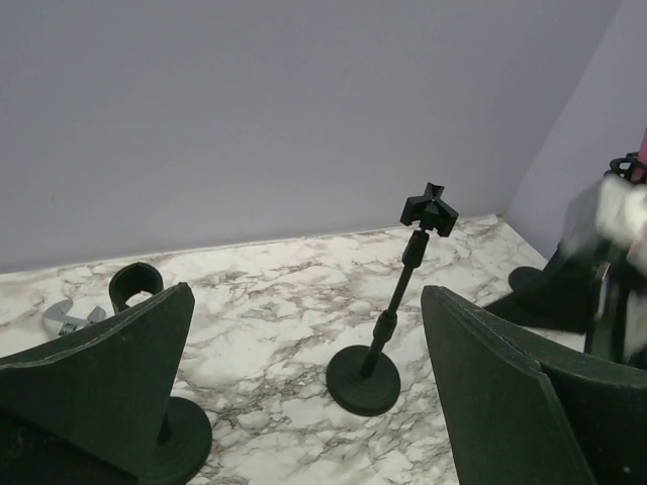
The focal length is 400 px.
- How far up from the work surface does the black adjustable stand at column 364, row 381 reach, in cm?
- Approx. 31.3 centimetres
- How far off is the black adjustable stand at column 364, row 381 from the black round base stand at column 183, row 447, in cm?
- Approx. 24.7 centimetres
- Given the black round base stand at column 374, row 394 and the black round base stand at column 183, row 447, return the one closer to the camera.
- The black round base stand at column 183, row 447
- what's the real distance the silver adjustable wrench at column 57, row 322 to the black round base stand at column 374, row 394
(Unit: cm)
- Approx. 45.9 centimetres
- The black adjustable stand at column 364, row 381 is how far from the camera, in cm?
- Approx. 55.9 centimetres
